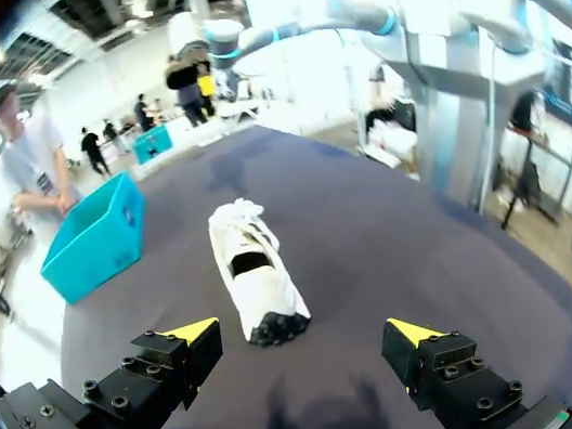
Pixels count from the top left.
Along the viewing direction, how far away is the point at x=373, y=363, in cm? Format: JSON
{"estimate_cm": 21.6}

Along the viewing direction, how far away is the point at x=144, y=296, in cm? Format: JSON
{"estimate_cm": 37.2}

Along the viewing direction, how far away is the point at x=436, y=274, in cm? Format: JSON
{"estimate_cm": 28.9}

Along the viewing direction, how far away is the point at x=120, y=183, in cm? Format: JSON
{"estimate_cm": 53.6}

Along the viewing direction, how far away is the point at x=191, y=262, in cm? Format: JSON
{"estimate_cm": 42.1}

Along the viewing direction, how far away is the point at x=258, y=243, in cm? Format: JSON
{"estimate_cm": 30.1}

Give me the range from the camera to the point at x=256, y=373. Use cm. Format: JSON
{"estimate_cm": 23.5}

